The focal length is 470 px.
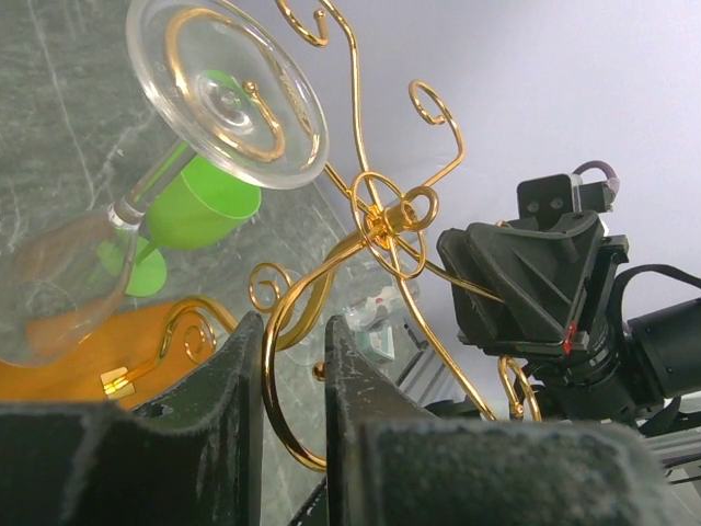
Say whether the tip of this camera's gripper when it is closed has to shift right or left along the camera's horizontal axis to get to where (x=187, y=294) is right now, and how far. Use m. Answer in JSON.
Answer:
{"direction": "left", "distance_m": 0.167}

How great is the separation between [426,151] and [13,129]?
0.574 metres

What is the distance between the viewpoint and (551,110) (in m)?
0.691

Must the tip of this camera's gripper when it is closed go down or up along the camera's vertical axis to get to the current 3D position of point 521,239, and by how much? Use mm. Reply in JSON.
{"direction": "up", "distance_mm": 31}

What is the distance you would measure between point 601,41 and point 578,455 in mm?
750

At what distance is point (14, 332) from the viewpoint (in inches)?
13.62

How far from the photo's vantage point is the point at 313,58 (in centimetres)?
82.7

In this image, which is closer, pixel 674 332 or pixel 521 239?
pixel 521 239

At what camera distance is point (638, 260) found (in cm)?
70.0

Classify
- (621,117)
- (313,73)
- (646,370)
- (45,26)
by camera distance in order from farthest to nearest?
(313,73) → (621,117) → (45,26) → (646,370)

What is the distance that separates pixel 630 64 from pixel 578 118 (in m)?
0.085

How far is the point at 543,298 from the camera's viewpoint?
27.4cm

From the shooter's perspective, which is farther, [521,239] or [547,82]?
[547,82]

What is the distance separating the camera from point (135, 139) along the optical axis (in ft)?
1.857

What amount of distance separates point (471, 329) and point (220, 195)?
9.26 inches

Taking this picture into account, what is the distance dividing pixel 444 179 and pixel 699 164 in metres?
0.335

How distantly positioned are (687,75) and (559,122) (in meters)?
0.150

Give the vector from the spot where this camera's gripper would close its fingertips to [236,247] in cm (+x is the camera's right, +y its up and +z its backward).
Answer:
(-13.5, 3.9, -46.4)

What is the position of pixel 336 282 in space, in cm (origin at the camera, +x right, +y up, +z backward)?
(-2.3, -3.0, -74.6)

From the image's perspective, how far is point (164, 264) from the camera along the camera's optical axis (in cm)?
51.2

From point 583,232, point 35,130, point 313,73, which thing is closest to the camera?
point 583,232

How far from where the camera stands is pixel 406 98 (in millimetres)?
775

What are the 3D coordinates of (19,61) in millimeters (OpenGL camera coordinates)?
(-364, 221, -492)

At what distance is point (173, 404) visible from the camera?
8.3 centimetres

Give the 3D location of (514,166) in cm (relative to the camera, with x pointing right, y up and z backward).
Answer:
(24.7, 14.7, -73.5)

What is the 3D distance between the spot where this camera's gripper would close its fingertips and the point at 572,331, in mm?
184
